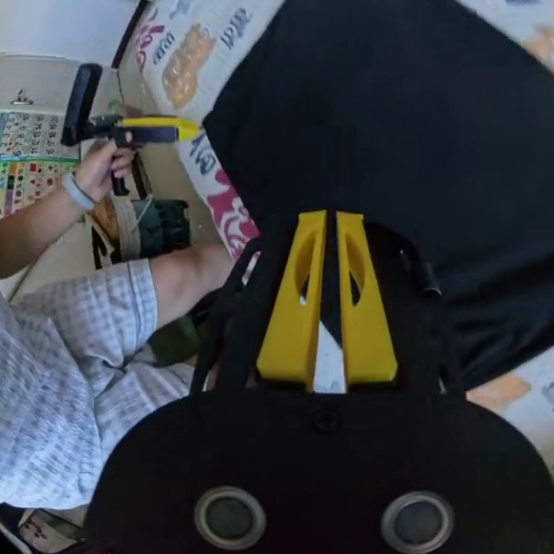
Which is farther out, point (455, 183) or point (385, 317)? Tell me briefly.
Answer: Point (455, 183).
Find out if point (240, 114) is farther than 19 cm from the camera
Answer: Yes
Quick check: how far is point (334, 7) from point (235, 356)? Answer in a sentence.
Answer: The distance is about 32.1 cm.
